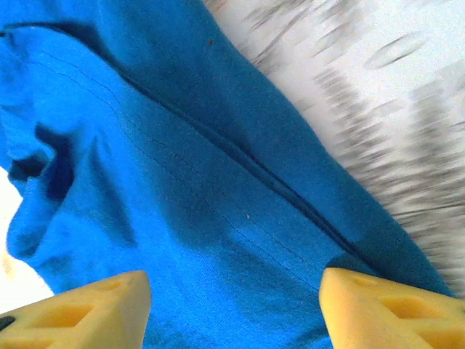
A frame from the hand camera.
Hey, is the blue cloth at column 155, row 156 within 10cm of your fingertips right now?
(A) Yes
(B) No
A
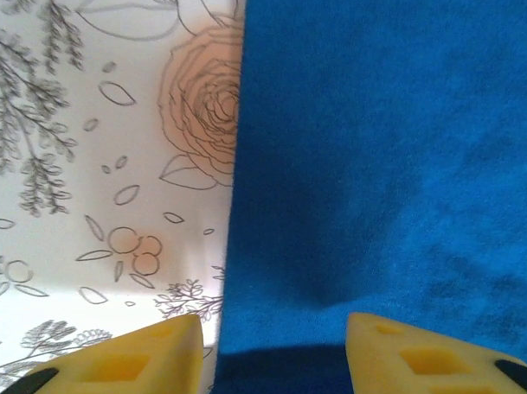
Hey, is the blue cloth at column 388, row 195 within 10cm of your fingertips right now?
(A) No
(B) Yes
B
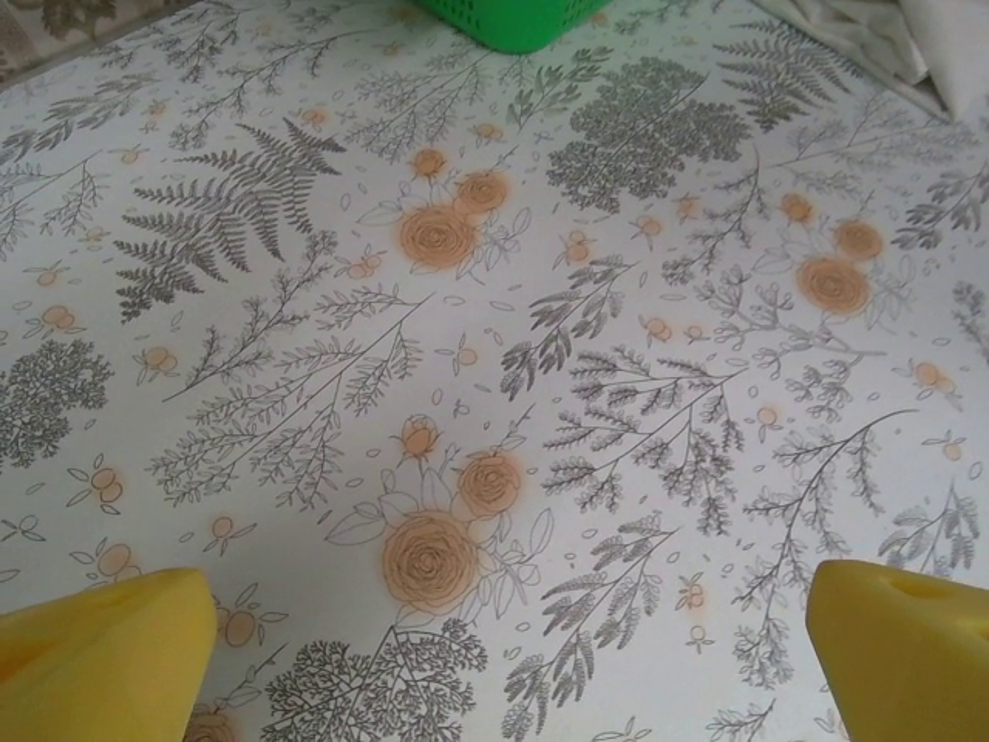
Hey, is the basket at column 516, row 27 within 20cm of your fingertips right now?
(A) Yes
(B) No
B
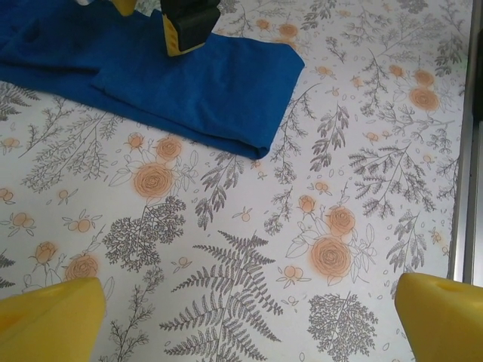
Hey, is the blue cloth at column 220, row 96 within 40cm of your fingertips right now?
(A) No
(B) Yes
B
